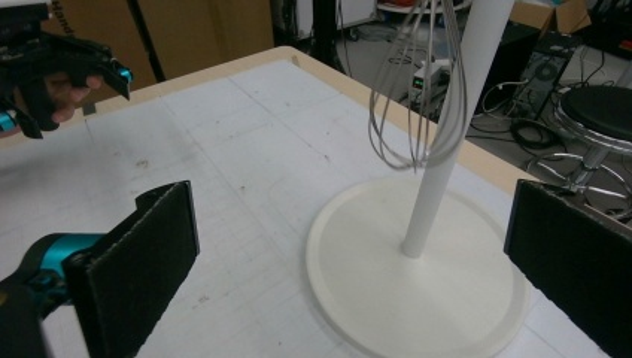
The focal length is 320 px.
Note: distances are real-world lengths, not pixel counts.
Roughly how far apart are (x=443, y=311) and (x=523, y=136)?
4.979 ft

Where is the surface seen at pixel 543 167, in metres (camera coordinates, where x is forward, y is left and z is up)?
(1.285, -0.915, 0.048)

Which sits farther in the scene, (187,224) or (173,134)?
(173,134)

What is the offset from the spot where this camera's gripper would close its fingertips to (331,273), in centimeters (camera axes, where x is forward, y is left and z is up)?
(18.2, -0.6, -7.7)

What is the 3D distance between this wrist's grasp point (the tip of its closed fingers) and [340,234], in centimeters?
21.8

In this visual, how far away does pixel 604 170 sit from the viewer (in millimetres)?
1143

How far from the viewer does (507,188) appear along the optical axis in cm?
37.5

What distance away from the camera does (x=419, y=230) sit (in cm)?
28.4

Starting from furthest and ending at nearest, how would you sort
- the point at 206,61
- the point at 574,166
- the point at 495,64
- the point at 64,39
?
the point at 206,61 → the point at 495,64 → the point at 574,166 → the point at 64,39

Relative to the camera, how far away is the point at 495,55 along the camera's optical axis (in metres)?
1.42

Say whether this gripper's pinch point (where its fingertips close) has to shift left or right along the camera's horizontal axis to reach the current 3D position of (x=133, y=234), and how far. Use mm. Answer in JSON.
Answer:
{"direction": "left", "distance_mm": 45}

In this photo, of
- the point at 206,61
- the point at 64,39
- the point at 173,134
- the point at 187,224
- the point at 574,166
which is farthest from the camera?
the point at 206,61

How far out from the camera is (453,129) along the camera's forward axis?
0.673 ft

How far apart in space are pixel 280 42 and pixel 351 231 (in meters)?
2.15

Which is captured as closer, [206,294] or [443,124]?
[443,124]

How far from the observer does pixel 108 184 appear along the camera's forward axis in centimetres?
41.0

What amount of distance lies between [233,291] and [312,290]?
0.236 feet

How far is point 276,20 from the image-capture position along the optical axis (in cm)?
215.6

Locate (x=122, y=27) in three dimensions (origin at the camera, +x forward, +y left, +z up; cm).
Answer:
(162.2, 96.9, 77.0)

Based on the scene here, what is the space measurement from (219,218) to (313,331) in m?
0.16

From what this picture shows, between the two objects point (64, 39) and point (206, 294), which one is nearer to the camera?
point (206, 294)

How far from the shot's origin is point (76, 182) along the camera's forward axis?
0.41m

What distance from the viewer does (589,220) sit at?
69mm

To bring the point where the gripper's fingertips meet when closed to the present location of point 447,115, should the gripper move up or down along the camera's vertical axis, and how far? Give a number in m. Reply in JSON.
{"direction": "up", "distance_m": 0.049}

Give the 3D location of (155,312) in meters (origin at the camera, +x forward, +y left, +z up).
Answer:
(0.070, 0.035, -0.029)

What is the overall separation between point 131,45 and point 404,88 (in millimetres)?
1501

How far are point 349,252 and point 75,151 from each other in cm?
42.4
